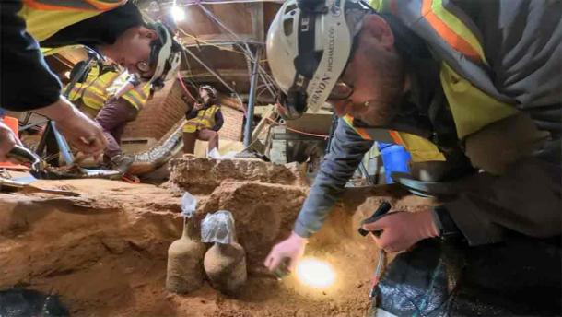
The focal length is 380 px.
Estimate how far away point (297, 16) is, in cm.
100.2
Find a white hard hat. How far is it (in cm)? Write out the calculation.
Pixel: (165, 54)
Edge pixels: (161, 23), (165, 80)
Size in pixels = √((165 − 161)² + (80 − 23)²) = 57 px
Real size ≈ 24.2 cm
Depth = focal length × real size ÷ size in pixels = 380 × 24.2 ÷ 57 = 161.3 cm
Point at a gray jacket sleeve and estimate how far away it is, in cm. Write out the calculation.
Pixel: (332, 178)
Edge pixels: (301, 236), (355, 132)
Size in pixels = √((355 − 301)² + (236 − 132)²) = 117 px
Real size ≈ 41.4 cm
Depth = focal length × real size ÷ size in pixels = 380 × 41.4 ÷ 117 = 134.5 cm
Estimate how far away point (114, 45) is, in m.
1.422
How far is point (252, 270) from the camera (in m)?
1.725
